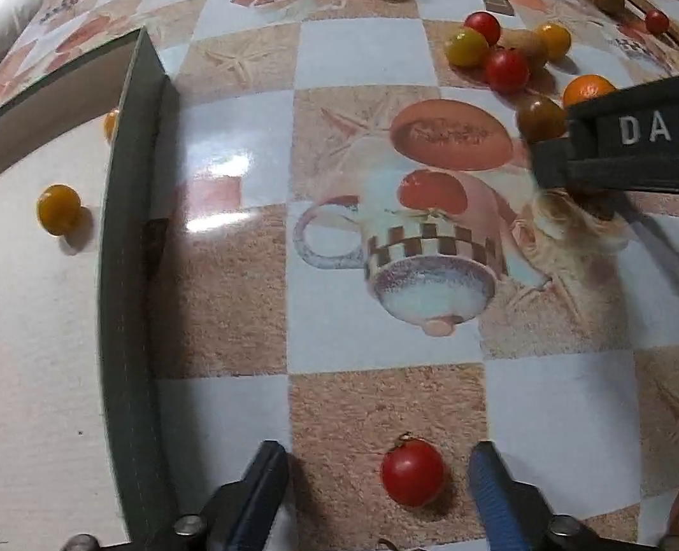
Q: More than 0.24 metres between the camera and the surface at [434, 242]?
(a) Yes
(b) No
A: b
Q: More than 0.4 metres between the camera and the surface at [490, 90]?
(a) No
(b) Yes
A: a
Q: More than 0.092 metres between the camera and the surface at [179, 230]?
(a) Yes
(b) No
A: a
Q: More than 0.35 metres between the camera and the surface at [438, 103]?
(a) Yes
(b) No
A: b
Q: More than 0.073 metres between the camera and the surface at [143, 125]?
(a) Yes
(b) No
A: a
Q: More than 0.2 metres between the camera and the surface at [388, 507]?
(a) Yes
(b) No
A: b
